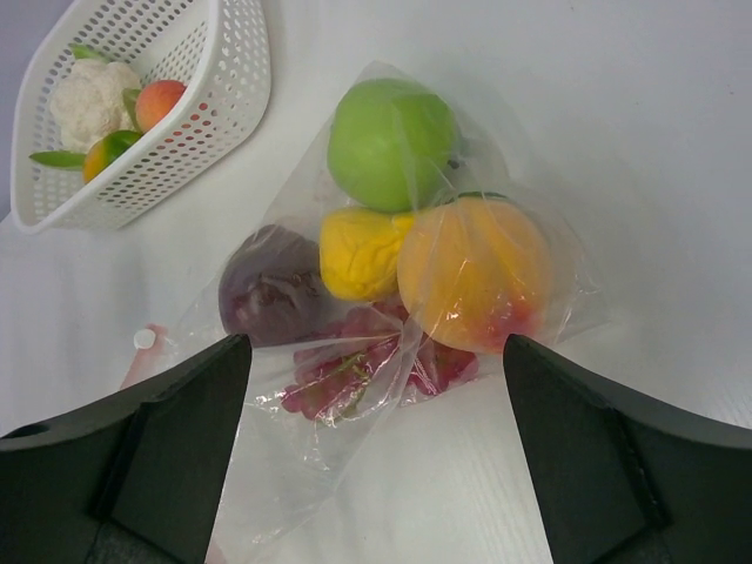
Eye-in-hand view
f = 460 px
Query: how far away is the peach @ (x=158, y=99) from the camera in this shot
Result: 41.0 cm
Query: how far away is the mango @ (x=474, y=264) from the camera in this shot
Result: 20.9 cm
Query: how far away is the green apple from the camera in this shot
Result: 24.9 cm
